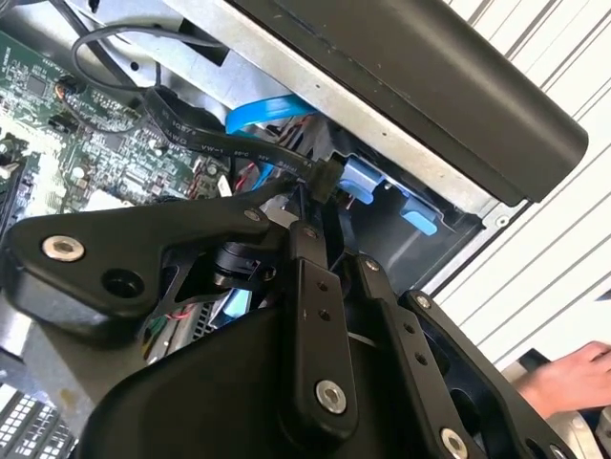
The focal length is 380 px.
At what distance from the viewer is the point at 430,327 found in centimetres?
11.0

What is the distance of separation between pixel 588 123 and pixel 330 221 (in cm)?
26.8

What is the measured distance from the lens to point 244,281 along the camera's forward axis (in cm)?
11.2

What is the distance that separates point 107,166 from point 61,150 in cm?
3.5

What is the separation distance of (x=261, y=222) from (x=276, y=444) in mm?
66

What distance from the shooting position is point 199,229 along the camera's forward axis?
97mm

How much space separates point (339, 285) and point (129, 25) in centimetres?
16.3

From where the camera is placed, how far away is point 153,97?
0.405ft

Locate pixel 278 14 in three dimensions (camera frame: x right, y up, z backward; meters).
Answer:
(-0.008, 0.065, -0.114)

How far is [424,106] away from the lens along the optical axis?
127mm

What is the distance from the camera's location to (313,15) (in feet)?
0.373

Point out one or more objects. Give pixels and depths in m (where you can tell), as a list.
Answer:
- black connector [325,178]: 0.132 m
- flat black cable [180,120]
- motherboard [86,162]: 0.294 m

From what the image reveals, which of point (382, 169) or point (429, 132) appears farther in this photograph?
point (382, 169)

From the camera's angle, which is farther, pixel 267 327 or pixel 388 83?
pixel 388 83

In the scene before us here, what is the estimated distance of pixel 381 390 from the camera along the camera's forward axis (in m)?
0.081

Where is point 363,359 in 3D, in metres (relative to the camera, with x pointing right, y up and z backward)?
(0.014, -0.031, -0.088)

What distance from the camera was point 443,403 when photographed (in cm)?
7.5

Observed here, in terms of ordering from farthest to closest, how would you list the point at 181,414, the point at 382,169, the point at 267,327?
the point at 382,169
the point at 267,327
the point at 181,414
